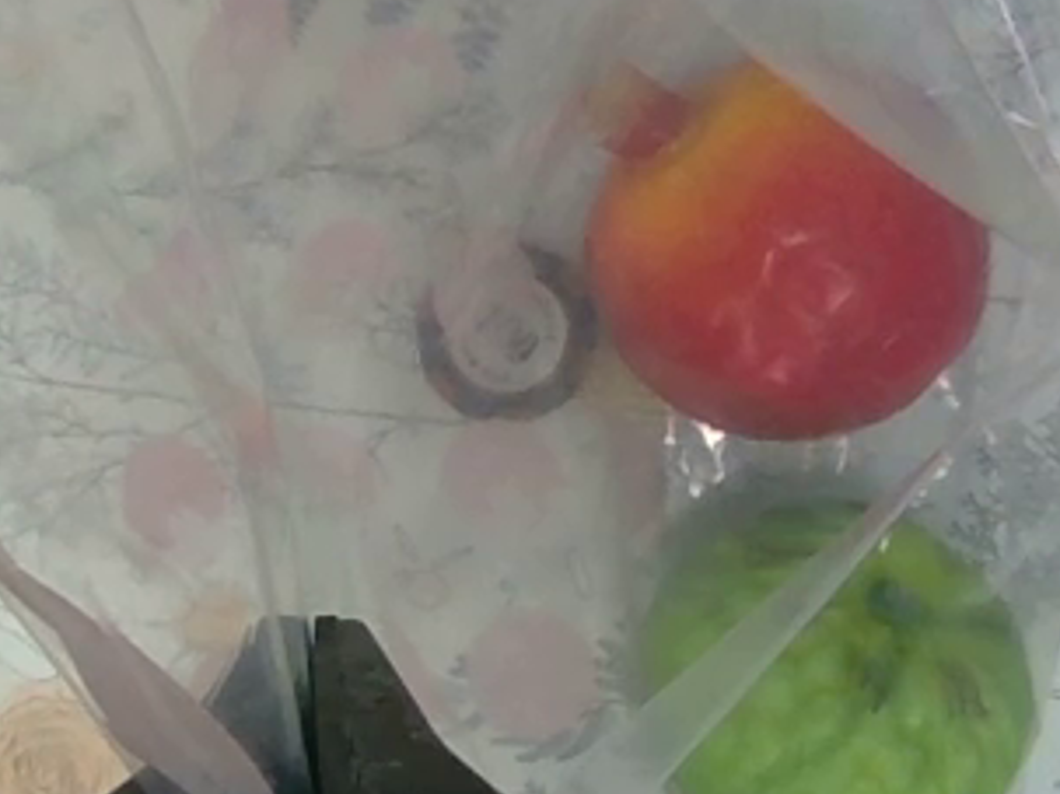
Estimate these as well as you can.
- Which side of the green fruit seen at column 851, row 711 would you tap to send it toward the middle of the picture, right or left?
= right
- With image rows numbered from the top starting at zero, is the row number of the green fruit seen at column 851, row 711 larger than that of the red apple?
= yes
